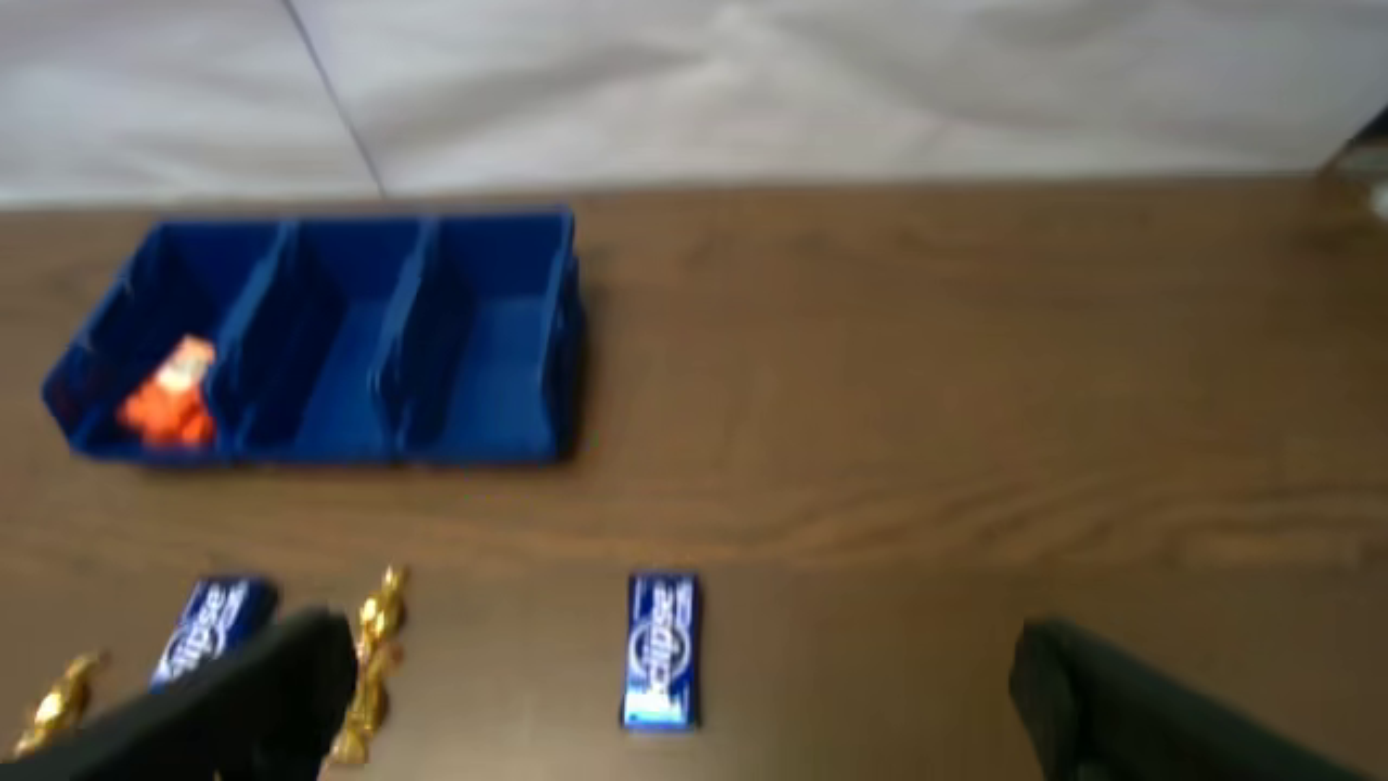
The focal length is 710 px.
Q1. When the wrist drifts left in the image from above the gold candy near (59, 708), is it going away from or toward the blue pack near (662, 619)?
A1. away from

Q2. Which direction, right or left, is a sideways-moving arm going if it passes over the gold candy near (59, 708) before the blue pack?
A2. right

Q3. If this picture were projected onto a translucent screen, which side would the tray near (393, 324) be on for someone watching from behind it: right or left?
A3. right

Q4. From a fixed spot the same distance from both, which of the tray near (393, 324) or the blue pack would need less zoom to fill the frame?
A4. the tray

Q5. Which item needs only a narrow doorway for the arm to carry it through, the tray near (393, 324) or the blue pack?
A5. the blue pack

